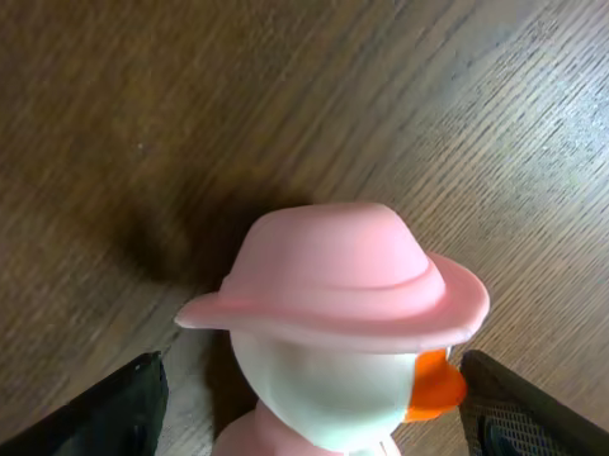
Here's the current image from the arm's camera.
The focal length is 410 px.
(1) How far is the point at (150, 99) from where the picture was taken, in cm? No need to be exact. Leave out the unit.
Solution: 10
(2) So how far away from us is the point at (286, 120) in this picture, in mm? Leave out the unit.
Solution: 108
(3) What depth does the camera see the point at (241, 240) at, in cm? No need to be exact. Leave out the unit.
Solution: 11
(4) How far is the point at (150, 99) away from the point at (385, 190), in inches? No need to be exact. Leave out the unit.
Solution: 3
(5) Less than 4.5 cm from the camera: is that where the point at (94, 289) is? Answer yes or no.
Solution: No
